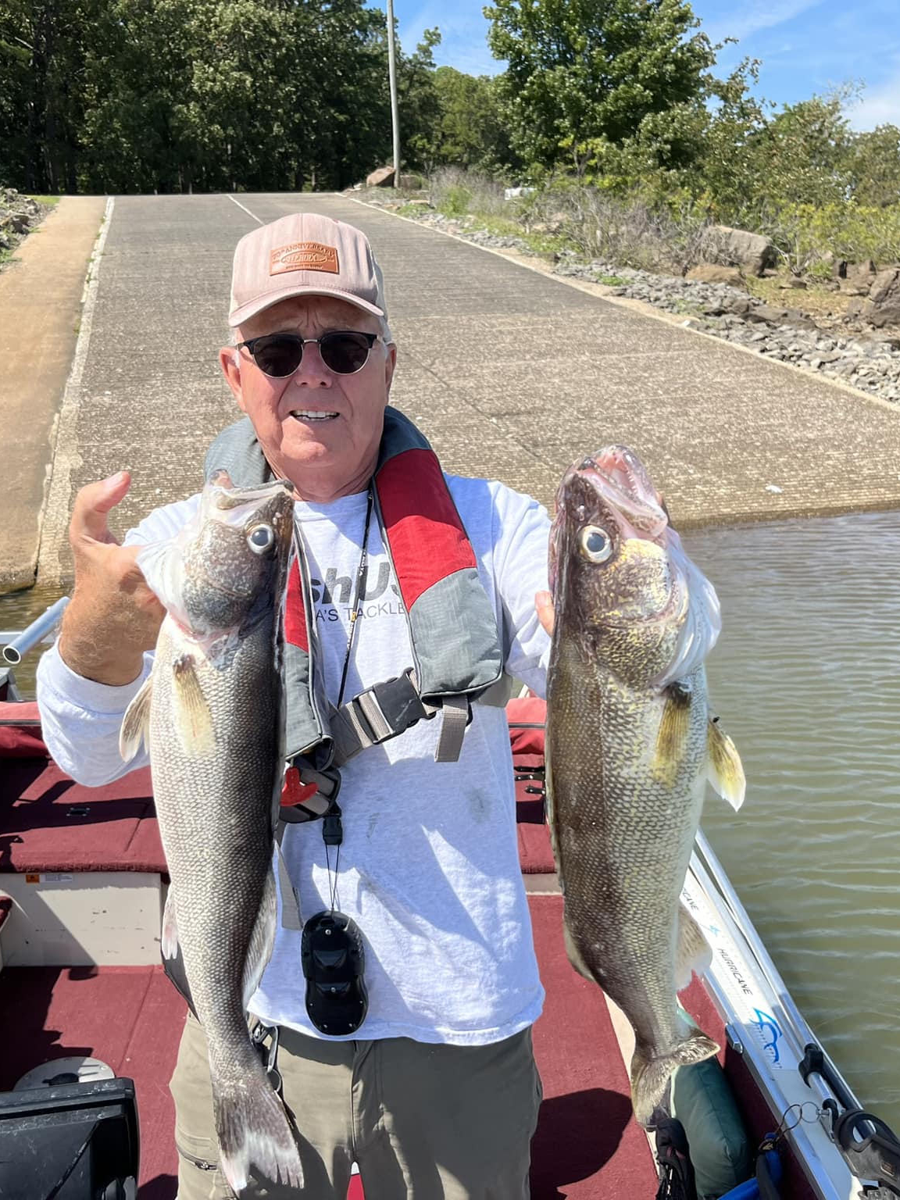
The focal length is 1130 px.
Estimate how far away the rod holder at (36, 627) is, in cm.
444.1
